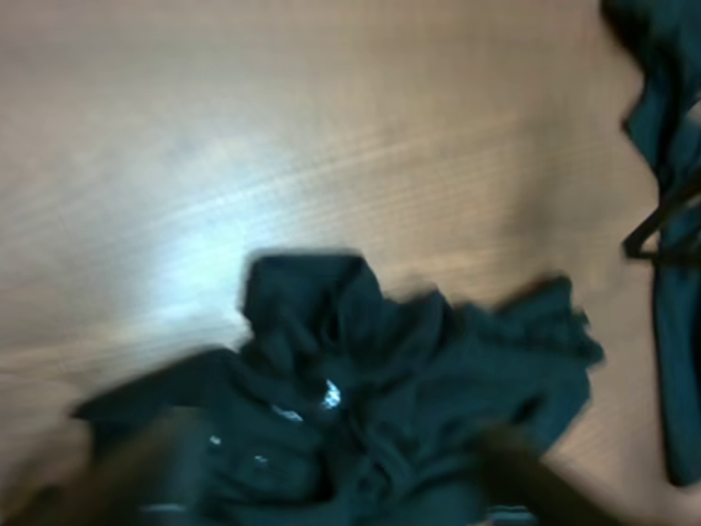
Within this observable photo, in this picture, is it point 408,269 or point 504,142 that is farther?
point 504,142

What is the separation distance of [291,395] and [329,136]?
218 millimetres

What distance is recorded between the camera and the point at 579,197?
0.52 m

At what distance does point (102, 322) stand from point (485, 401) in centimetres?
31.7

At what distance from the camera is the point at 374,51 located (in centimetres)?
43.7

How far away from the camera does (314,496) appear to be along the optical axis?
352 millimetres

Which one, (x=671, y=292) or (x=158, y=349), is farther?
(x=671, y=292)

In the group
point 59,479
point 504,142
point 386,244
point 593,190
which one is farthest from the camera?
point 593,190

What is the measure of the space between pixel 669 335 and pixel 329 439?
430mm

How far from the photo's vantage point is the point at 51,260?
318mm

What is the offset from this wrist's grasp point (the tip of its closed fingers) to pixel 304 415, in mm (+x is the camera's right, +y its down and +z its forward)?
(-31, 79, 254)

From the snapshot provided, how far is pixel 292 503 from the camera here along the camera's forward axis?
0.35 meters

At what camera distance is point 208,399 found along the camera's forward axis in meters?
0.32

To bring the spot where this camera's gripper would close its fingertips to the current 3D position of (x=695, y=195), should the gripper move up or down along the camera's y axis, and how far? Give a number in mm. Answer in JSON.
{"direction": "up", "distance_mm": 77}

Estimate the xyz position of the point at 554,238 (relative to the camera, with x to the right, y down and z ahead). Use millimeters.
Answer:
(213, -25, 500)

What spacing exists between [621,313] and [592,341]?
73mm

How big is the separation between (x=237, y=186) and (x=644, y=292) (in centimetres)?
46.9

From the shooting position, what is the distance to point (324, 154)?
40.8cm

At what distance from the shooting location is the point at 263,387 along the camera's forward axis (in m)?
0.34

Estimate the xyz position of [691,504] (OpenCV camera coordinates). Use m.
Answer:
(0.386, 0.274, 0.541)

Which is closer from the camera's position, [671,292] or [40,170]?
[40,170]

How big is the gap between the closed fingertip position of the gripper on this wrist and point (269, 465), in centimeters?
27.4

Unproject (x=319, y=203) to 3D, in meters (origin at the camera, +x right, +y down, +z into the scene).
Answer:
(-0.027, -0.050, 0.401)

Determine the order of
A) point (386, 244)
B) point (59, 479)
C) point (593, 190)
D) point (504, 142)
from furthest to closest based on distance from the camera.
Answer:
point (593, 190), point (504, 142), point (386, 244), point (59, 479)

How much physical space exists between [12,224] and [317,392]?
24.0cm

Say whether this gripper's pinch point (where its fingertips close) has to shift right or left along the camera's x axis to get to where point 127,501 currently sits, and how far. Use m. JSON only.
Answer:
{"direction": "left", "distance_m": 0.029}

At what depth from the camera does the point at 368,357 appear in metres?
0.37
